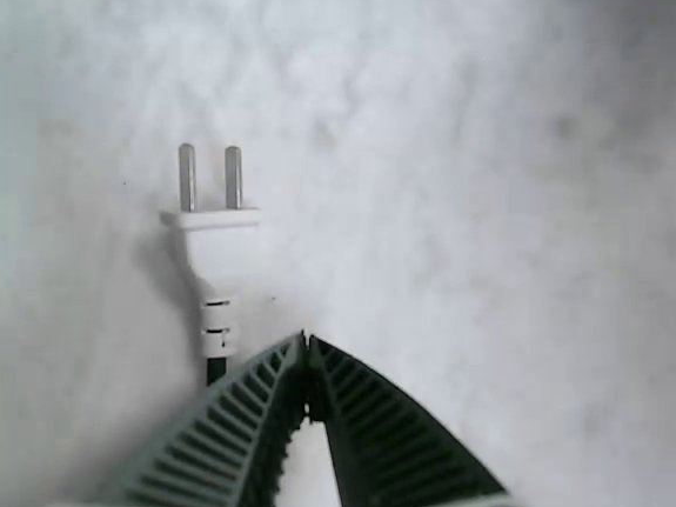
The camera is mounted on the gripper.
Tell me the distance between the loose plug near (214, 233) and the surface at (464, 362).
About 6.6 centimeters
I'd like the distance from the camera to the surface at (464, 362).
About 12.9 centimeters
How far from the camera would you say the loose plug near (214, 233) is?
About 11.7 centimeters
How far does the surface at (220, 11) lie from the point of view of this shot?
About 13.4 centimeters
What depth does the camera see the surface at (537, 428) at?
About 12.8 centimeters
